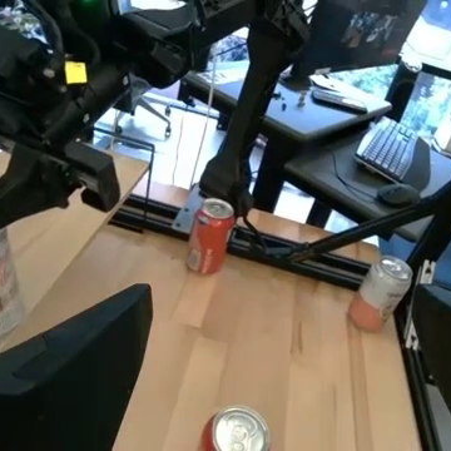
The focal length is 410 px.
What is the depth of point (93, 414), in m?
0.08
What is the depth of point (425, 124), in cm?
341.0
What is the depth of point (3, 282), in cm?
33.0
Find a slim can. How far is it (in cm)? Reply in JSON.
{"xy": [214, 218], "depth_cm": 63.4}
